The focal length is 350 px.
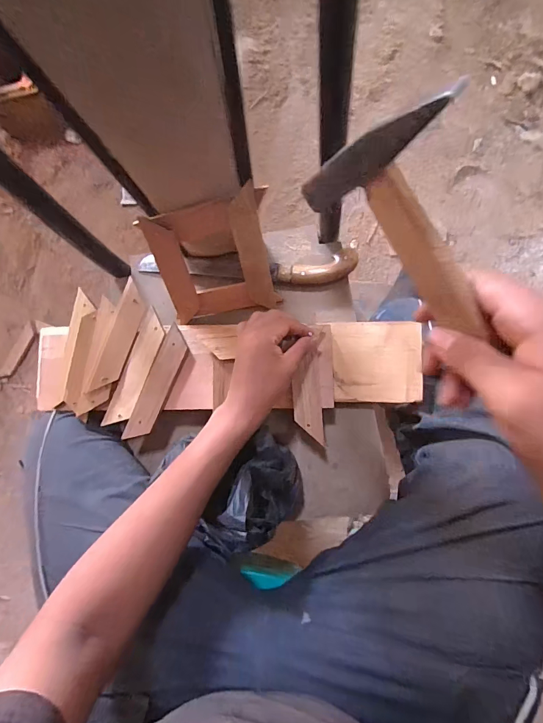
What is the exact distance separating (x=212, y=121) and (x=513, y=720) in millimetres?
607

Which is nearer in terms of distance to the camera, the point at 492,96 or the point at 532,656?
the point at 532,656

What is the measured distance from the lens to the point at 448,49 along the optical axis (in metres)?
1.027

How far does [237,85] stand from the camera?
1.089 feet

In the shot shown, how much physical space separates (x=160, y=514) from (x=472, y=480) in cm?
30.4

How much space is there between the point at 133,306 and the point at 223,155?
0.229 metres

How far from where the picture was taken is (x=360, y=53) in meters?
1.037

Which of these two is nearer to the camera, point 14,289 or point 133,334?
point 133,334

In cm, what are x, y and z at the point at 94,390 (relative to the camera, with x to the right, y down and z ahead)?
(-24.4, 4.0, 48.8)

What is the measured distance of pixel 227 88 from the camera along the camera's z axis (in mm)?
331

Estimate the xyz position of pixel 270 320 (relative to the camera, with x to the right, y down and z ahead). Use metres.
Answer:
(-0.001, -0.049, 0.419)

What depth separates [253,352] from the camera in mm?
389

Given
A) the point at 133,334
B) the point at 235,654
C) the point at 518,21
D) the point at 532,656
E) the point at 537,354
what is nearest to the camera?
the point at 537,354

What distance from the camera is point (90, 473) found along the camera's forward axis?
0.451 metres

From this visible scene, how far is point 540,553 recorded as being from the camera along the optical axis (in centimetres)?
30.5

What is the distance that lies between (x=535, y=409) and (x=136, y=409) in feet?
1.473

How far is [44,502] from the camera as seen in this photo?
0.429 metres

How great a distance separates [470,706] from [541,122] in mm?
1314

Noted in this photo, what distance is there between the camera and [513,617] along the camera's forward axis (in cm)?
30.7

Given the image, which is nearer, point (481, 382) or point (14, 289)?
point (481, 382)

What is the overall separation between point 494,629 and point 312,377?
0.297 m

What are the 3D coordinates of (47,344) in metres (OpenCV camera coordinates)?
(-0.335, -0.025, 0.530)

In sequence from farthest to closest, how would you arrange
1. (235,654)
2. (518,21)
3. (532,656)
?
1. (518,21)
2. (235,654)
3. (532,656)
